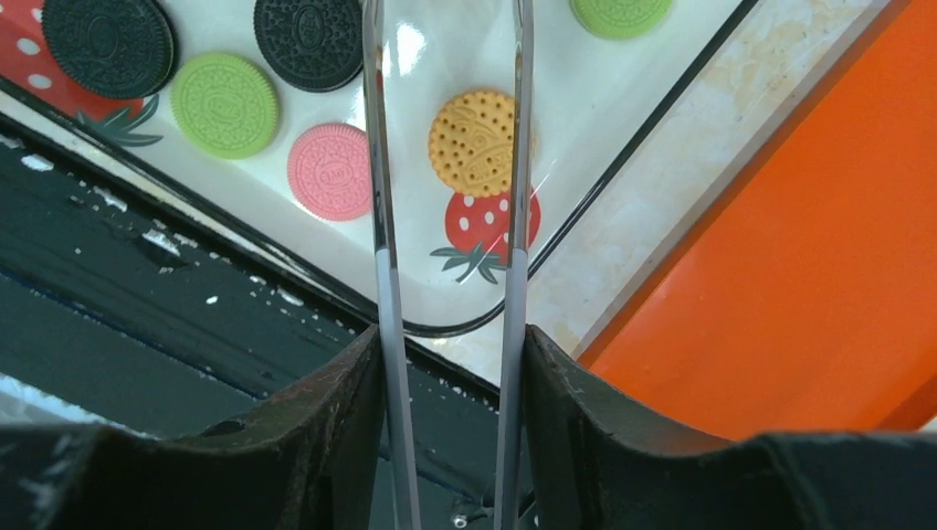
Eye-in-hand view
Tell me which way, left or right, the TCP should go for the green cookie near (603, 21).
right
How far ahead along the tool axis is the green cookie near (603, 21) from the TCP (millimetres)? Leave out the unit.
133
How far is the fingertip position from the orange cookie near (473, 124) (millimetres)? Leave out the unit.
108
